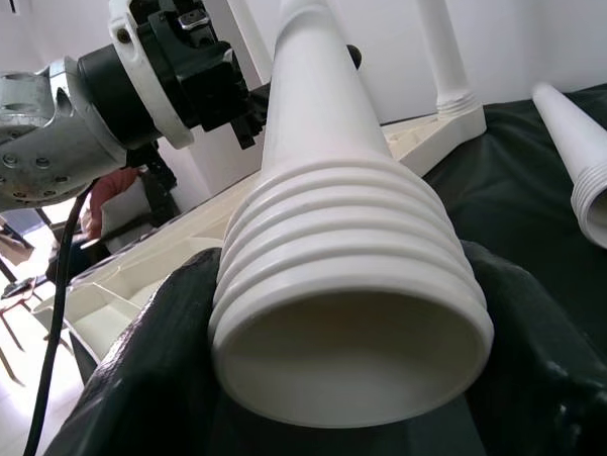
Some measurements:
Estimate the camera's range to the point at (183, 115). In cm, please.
20.2 cm.
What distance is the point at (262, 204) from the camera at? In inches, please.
2.6 in.
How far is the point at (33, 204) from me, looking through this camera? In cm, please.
21.5 cm.
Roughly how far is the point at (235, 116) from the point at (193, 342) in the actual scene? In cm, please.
17.1 cm.
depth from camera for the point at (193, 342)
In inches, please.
2.4 in.
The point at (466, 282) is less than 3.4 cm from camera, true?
Nope.
